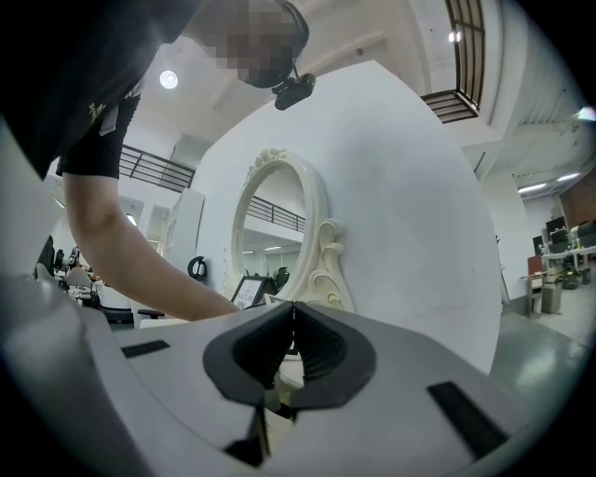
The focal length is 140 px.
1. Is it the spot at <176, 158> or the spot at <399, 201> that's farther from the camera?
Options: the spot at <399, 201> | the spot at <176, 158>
the spot at <176, 158>
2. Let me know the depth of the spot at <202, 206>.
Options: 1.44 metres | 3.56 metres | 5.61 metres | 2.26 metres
1.44 metres
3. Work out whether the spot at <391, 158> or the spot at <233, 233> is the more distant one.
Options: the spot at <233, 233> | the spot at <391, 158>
the spot at <233, 233>
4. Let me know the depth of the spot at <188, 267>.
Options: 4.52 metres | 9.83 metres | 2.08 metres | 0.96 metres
0.96 metres
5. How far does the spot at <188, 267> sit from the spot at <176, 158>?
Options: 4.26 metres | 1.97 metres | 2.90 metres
4.26 metres
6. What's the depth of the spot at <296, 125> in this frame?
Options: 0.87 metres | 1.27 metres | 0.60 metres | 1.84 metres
0.60 metres
